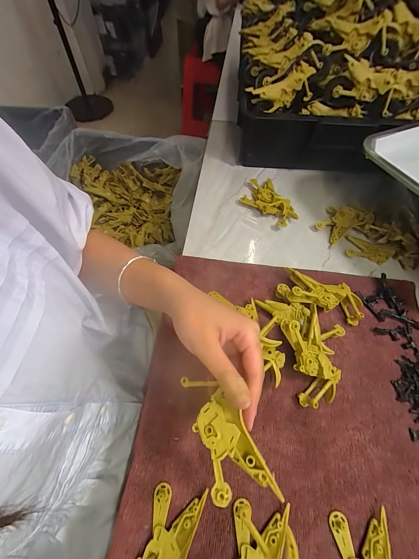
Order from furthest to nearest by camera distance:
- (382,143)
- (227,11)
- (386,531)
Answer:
(227,11) → (382,143) → (386,531)

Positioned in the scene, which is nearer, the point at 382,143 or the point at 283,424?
the point at 283,424

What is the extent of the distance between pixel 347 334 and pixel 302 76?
375mm

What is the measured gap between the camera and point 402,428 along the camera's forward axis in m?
0.25

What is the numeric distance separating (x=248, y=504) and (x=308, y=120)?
1.641ft

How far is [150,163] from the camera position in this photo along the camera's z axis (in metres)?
0.71

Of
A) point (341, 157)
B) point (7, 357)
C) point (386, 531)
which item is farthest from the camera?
point (341, 157)

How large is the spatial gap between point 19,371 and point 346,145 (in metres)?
0.51

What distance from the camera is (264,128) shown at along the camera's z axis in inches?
17.84

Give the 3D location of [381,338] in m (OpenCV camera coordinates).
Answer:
(0.217, 0.075, 0.298)

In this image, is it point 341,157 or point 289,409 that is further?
point 341,157

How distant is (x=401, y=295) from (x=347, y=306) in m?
0.08

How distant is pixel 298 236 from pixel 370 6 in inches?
13.10

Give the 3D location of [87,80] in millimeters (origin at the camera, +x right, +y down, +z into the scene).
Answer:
(-967, -1575, 1872)

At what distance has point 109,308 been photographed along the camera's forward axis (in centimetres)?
28.8

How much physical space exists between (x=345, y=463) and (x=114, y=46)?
2874 millimetres

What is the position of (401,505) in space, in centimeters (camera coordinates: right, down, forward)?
(17.9, 21.1, 22.1)

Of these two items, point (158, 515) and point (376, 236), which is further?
point (376, 236)

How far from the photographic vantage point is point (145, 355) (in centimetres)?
41.6

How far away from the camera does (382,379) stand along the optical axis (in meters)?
0.28

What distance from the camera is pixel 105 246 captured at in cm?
28.0

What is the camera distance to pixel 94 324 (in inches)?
10.19

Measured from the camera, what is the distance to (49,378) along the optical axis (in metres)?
0.18
